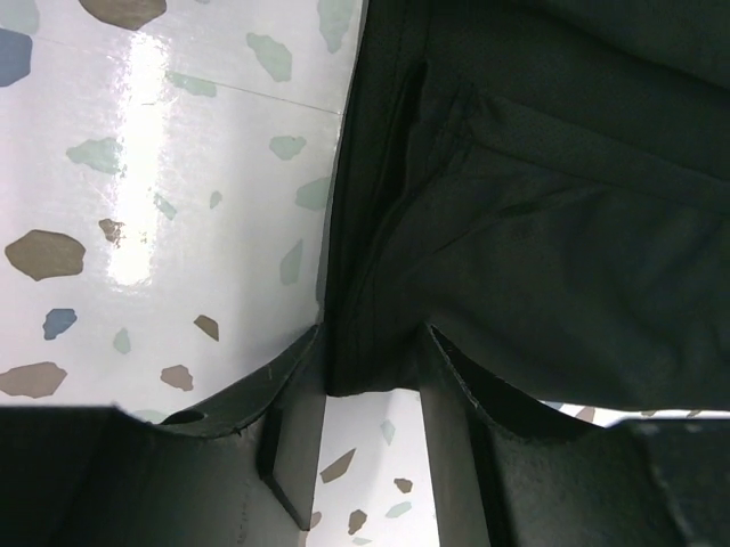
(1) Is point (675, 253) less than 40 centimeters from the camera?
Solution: Yep.
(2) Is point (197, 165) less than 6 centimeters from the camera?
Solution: Nope.
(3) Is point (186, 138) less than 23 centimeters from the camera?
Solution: Yep.
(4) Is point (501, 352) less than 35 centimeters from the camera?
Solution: Yep.
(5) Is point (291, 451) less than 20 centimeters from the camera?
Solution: Yep.
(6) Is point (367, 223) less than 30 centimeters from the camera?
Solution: Yep.
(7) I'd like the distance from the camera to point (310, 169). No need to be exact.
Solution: 13 centimeters.
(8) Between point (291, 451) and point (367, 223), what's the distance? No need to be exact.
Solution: 7 centimeters.
